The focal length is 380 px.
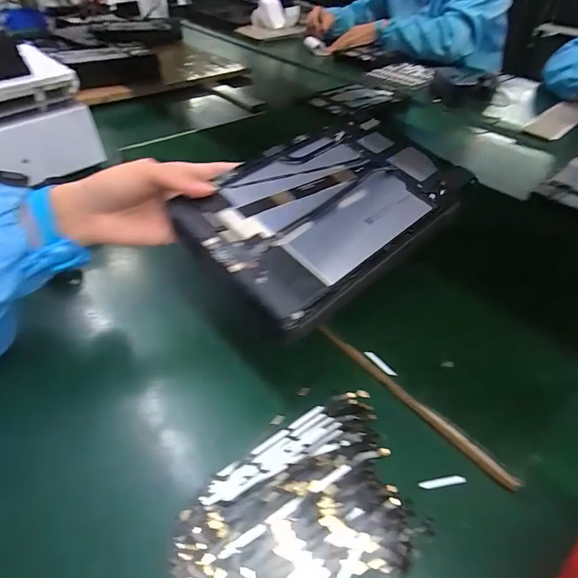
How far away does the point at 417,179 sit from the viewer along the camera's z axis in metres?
0.337

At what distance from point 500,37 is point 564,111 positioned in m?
0.437

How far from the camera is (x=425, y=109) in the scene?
858mm

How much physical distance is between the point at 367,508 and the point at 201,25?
1706 mm

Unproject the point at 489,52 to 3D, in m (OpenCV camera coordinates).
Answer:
(0.589, -0.695, 1.104)

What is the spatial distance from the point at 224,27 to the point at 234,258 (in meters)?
1.534

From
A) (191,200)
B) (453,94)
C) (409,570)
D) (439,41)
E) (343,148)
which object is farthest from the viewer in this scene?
(439,41)

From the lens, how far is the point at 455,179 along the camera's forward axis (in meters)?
0.336

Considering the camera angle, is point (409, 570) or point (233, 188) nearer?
point (409, 570)

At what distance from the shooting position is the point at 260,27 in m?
1.327

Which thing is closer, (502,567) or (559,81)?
(502,567)

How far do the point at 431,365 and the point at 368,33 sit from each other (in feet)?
3.716

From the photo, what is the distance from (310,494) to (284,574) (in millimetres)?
49

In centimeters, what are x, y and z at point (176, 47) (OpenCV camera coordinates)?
(-34.0, -72.5, 112.2)

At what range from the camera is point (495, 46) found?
3.566 feet

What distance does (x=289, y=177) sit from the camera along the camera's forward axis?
0.329 metres

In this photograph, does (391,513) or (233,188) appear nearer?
(391,513)

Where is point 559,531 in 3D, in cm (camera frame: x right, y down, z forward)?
(18.4, 16.5, 25.9)

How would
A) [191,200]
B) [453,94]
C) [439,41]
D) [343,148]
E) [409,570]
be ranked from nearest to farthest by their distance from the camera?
[409,570], [191,200], [343,148], [453,94], [439,41]

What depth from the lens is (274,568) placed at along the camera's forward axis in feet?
0.792

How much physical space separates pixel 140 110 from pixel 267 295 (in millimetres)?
828

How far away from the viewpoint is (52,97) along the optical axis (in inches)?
20.33

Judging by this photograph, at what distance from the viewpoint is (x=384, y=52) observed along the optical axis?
1.097 m
